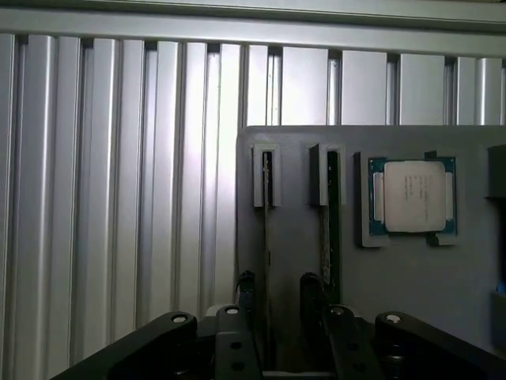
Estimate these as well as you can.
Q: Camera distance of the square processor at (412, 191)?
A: 182 millimeters
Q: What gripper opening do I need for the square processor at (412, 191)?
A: 51 millimeters
